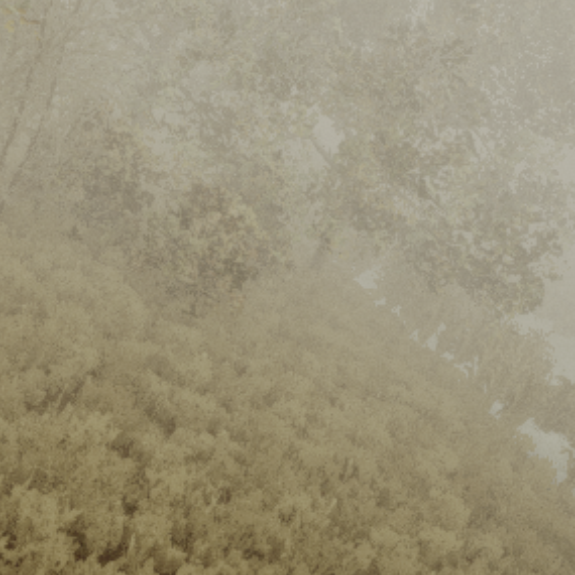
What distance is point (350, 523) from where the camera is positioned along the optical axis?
29.4ft

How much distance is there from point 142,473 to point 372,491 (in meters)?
3.38

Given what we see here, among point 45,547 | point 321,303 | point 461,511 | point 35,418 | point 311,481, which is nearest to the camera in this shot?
point 45,547

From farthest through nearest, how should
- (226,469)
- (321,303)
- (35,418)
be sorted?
(321,303) > (226,469) > (35,418)

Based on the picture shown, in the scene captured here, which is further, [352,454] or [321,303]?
[321,303]

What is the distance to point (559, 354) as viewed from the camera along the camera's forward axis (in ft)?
95.5

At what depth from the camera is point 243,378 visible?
10.7m

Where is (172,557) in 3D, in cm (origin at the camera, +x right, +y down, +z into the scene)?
(-114, 258, 704)

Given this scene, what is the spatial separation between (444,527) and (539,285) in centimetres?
798

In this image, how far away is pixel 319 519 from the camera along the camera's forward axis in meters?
8.51

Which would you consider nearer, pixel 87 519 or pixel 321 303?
pixel 87 519

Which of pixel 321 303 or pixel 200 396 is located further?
pixel 321 303

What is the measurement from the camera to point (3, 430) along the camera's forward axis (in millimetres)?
7348

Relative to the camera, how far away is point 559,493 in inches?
517

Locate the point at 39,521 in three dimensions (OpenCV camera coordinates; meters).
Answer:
(-2.17, 1.96, 6.14)

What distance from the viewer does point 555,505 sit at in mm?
12522

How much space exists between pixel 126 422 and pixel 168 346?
7.43 feet

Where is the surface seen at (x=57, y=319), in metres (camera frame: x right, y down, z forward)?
(-3.32, 0.39, 9.57)

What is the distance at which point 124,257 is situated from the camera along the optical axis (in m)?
12.7

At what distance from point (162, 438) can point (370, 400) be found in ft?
17.3

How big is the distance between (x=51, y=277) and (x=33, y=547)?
581 centimetres

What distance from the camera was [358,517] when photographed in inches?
359

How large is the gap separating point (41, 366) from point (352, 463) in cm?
462
